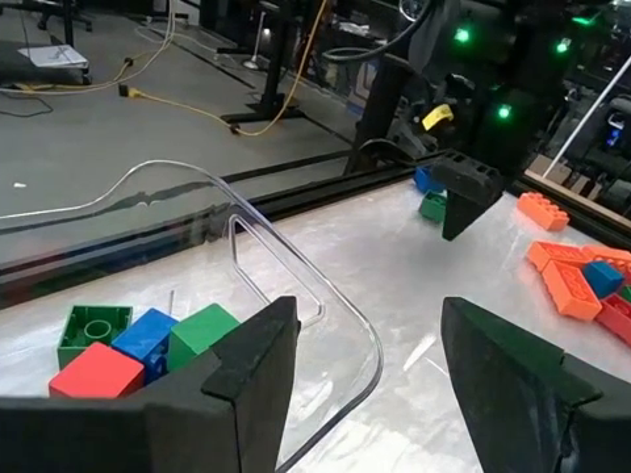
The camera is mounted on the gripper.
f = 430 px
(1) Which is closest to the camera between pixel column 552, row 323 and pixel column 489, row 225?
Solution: pixel column 552, row 323
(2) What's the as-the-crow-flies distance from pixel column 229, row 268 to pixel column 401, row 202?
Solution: 26.0 cm
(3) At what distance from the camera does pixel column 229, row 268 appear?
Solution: 34.8 cm
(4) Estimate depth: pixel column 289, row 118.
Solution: 304.7 cm
